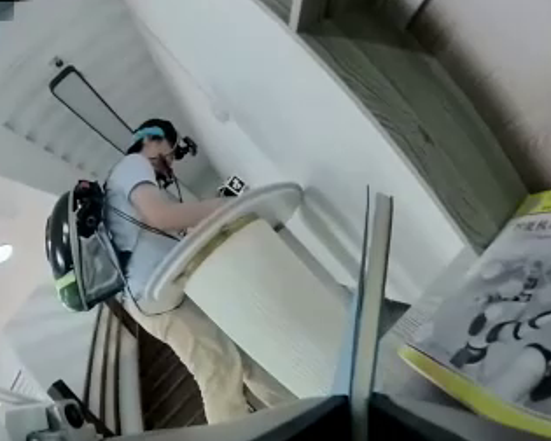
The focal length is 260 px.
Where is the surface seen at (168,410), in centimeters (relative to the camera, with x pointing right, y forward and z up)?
(-142.0, 274.4, -213.3)

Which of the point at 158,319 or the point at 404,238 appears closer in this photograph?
the point at 404,238

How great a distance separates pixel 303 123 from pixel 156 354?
11.778 ft

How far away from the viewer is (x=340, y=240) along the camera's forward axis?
4.199ft

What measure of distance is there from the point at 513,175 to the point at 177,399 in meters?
3.619

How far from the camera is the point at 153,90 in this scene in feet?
8.561

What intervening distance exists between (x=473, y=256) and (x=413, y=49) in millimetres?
254

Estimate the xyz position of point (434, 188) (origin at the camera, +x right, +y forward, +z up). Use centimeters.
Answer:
(15.7, 23.7, 3.9)

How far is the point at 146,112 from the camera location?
2809 mm

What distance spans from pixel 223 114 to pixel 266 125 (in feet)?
1.724

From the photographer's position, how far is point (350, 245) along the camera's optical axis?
3.867 ft

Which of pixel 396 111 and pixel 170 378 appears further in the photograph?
pixel 170 378

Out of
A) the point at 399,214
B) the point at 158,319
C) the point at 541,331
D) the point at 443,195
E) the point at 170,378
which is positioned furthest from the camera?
the point at 170,378

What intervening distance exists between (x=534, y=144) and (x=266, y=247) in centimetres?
57.3

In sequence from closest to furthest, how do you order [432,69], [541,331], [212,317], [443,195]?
[541,331] < [443,195] < [432,69] < [212,317]

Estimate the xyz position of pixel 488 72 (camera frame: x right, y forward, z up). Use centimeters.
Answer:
(21.2, 21.4, 17.6)

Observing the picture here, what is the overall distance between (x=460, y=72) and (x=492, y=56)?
46 millimetres

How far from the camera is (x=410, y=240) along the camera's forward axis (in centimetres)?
63.5

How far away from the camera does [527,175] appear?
0.232 metres

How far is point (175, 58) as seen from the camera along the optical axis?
150.8cm

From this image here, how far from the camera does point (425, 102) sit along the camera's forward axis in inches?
9.96

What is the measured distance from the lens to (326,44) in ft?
0.855
